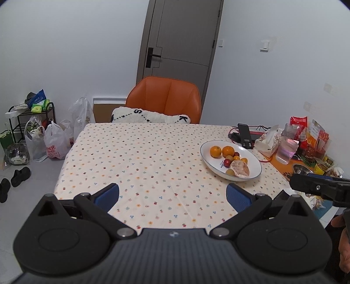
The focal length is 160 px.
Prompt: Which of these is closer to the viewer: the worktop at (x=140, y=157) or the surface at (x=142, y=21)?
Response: the worktop at (x=140, y=157)

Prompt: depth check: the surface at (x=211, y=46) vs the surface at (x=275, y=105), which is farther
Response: the surface at (x=211, y=46)

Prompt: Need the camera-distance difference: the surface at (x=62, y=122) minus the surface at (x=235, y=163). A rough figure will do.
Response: approx. 104 centimetres

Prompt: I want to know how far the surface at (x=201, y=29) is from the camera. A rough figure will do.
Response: approx. 154 centimetres

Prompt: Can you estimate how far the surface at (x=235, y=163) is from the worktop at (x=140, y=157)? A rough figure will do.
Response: approx. 29 centimetres

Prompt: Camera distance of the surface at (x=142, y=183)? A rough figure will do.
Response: approx. 38 centimetres

